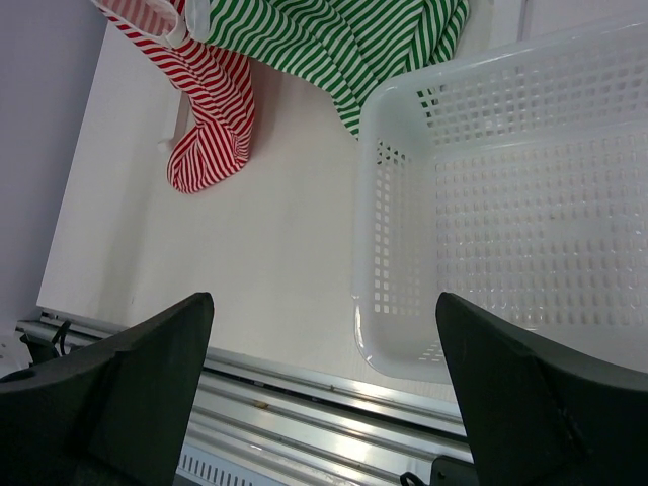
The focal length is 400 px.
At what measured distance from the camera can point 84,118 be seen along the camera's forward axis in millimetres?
809

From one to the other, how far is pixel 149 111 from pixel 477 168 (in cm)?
58.4

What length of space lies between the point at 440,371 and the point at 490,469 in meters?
0.20

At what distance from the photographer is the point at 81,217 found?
2.447 feet

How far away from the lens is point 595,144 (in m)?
0.36

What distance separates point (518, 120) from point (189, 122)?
19.68 inches

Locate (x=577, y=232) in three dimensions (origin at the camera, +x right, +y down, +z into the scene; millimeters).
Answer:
(228, -14, 359)

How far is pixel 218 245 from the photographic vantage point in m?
0.56

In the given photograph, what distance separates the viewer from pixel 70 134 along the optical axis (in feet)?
2.74

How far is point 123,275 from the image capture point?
2.143 ft

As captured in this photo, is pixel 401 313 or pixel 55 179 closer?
pixel 401 313

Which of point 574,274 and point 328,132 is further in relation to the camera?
point 328,132

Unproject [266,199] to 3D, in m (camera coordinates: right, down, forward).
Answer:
(-0.083, -0.064, 0.539)

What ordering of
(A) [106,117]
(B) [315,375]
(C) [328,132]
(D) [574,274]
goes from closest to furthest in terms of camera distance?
(D) [574,274]
(B) [315,375]
(C) [328,132]
(A) [106,117]

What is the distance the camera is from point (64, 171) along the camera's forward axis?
83.0 cm

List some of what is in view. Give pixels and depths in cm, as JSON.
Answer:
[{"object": "white basket", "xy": [370, 203], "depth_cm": 35.1}]

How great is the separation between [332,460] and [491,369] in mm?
385

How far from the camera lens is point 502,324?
104mm
